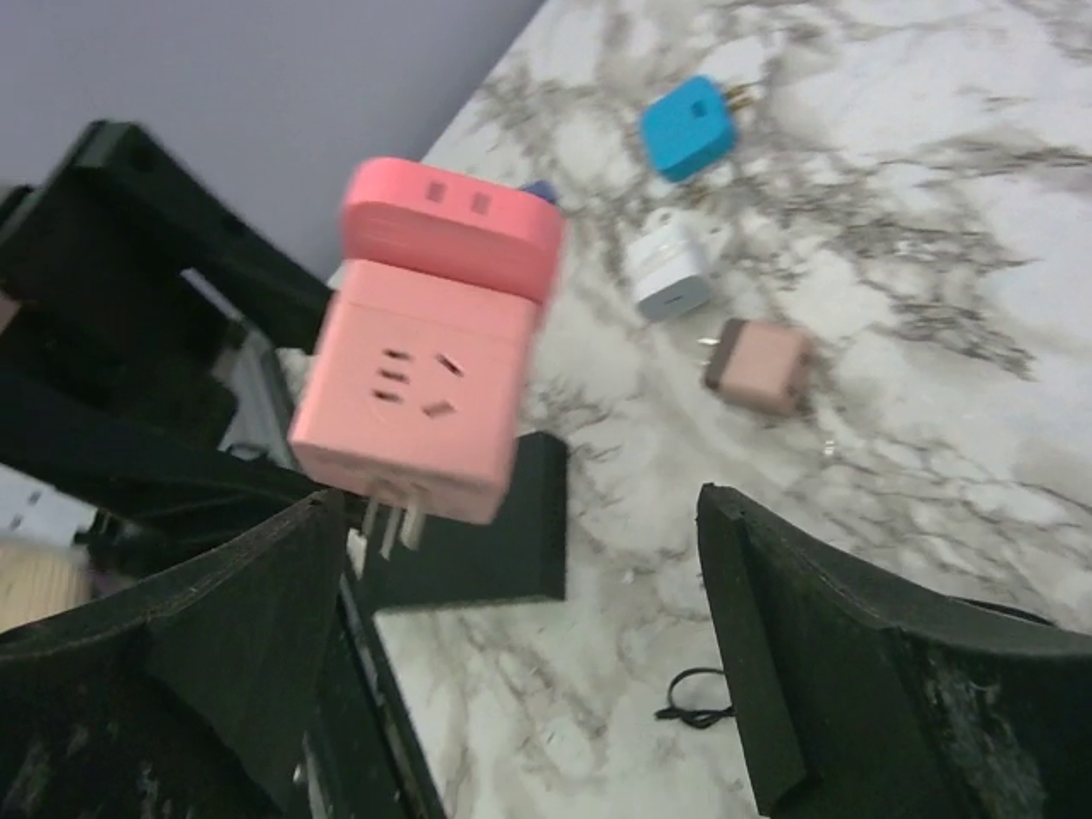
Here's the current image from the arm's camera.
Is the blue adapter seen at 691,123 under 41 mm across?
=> no
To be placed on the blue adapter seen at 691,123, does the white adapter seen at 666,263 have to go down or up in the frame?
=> up
